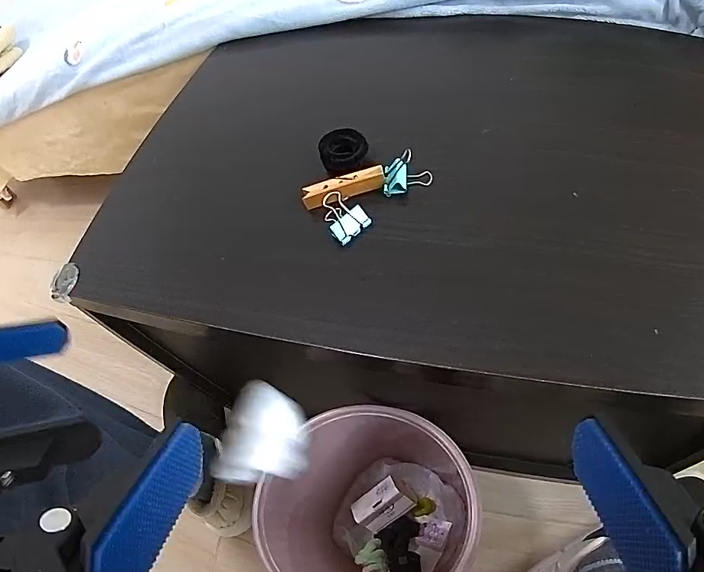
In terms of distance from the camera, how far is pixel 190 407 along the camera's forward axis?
652 mm

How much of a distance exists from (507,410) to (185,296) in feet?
0.898

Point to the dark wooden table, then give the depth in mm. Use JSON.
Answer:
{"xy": [576, 272], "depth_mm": 255}

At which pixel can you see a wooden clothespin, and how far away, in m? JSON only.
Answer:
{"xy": [343, 188], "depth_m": 0.328}

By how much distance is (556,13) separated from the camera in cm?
39.7

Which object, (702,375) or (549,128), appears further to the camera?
(549,128)

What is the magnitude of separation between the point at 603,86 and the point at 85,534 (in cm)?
42.7

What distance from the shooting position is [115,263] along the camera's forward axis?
0.378 metres

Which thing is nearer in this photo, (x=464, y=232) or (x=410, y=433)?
(x=464, y=232)

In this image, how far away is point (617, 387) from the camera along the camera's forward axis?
21.5cm

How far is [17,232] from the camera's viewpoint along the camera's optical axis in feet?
4.025

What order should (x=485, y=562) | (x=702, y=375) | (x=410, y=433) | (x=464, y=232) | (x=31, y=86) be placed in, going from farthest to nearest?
(x=31, y=86)
(x=485, y=562)
(x=410, y=433)
(x=464, y=232)
(x=702, y=375)

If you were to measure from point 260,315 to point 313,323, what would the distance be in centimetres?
3.9

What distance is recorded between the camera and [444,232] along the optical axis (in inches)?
11.68

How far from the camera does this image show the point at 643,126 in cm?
29.9

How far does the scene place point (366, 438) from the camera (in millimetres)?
499

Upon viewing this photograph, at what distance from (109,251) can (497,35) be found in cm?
42.2

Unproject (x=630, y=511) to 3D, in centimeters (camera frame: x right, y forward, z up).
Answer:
(5.4, 7.3, -4.5)

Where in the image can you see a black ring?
[343, 147]

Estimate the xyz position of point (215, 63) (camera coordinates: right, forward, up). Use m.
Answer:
(-0.173, 0.523, 0.277)
